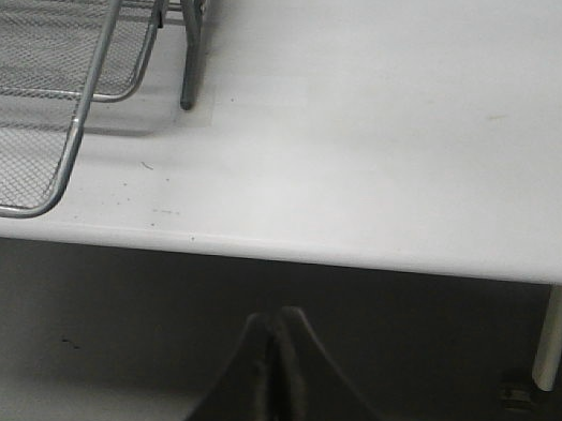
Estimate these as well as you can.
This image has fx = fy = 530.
<question>What distance separates the white table at (392, 115) from the camera? Use m.</question>
<answer>0.420 m</answer>
<question>What's the length of the vector from the spot at (228, 347) to the white table at (392, 115)? Use m.</question>
<answer>0.791 m</answer>
<question>For this image, is the spot at (542, 364) less than 2.3 m away from the camera? Answer yes or no.</question>
<answer>yes</answer>
<question>Please determine how far apart the spot at (542, 364) and the spot at (240, 175) are. Use m.</question>
<answer>0.876 m</answer>
<question>How much further from the lens than the spot at (311, 412) is the spot at (56, 401)? Use m.</question>
<answer>0.992 m</answer>
<question>Depth of the spot at (461, 152) from the viewer? Use m.</question>
<answer>0.405 m</answer>
<question>What distance separates the spot at (172, 327) from the camera? Use m.</question>
<answer>1.115 m</answer>
<question>What's the depth of the spot at (228, 347) in this frame? Use m.</question>
<answer>1.097 m</answer>
